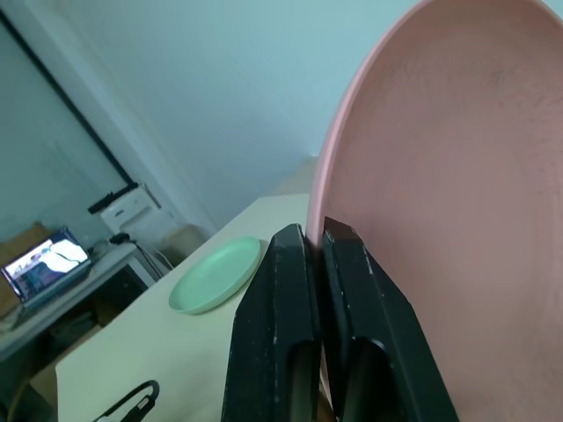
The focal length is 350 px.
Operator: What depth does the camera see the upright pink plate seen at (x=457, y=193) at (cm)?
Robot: About 13.6 centimeters
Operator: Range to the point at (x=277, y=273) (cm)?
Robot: About 7.0 centimeters
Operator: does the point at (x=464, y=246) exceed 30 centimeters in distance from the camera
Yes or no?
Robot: No
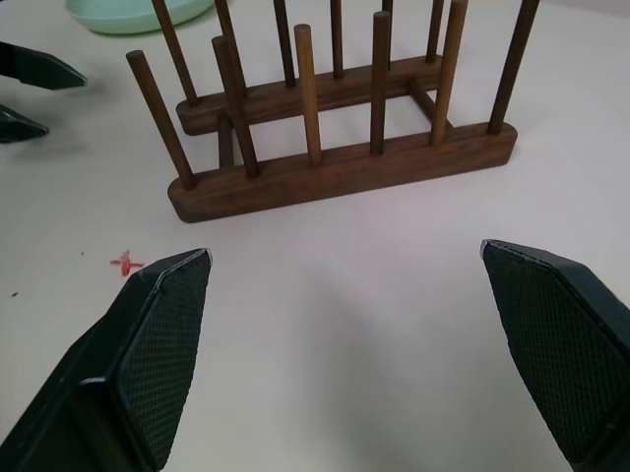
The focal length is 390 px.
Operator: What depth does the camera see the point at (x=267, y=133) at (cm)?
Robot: About 29.4 centimeters
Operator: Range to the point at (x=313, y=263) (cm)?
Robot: About 20.6 centimeters
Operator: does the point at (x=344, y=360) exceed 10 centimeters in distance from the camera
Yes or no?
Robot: Yes
